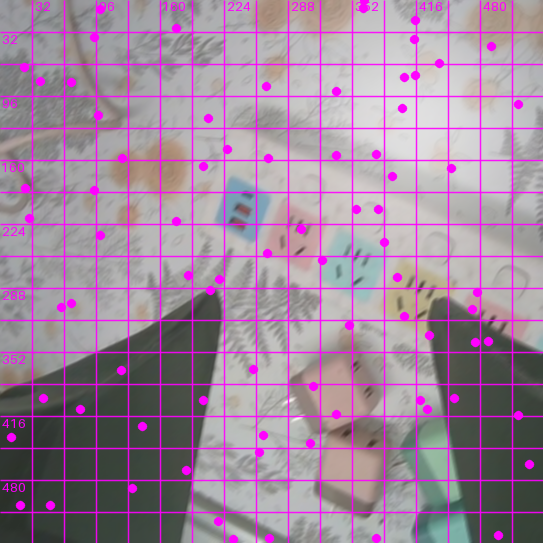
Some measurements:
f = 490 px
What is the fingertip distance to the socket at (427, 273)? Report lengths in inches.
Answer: approximately 5.3 inches
